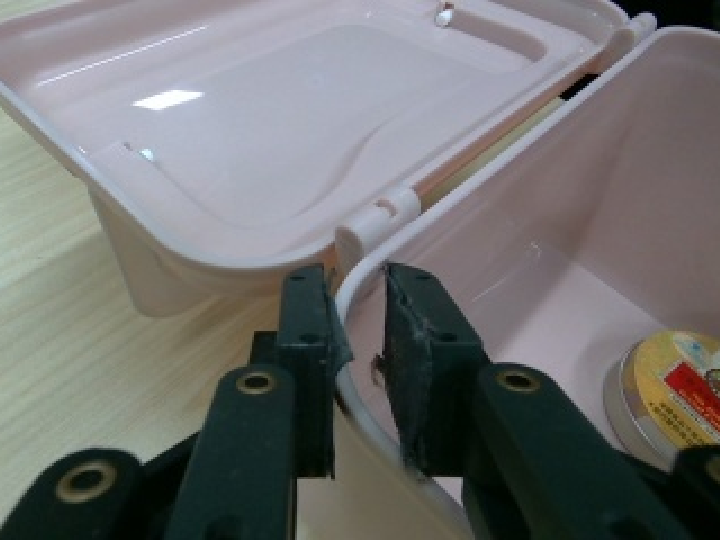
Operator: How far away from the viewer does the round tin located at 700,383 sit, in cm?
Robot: approx. 24.0 cm
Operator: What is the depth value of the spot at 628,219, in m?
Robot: approx. 0.259 m
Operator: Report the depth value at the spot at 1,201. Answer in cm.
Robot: approx. 23.8 cm
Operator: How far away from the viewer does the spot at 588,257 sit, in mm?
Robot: approx. 286 mm
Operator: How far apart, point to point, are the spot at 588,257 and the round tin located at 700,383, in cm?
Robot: approx. 8.1 cm
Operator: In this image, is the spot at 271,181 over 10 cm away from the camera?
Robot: yes
